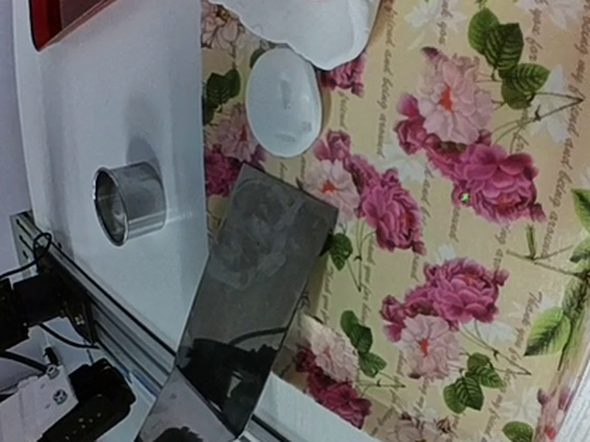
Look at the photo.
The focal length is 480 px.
Prompt: How far away from the viewer does the point at (343,390) sit?
Response: I'd say 9.9 inches.

Prompt: Tell me by how much the point at (113,125) is farther from the camera than the point at (48,399).
Response: by 7.2 inches

Prompt: The point at (276,73) is how far from the camera?
Response: About 8.6 inches from the camera.

Prompt: From this vantage point, how far off is the point at (253,279)?
Response: I'd estimate 10.2 inches.

Prompt: Of the point at (132,80) and the point at (392,58), which has the smaller depth?
Response: The point at (392,58), by the look of it.

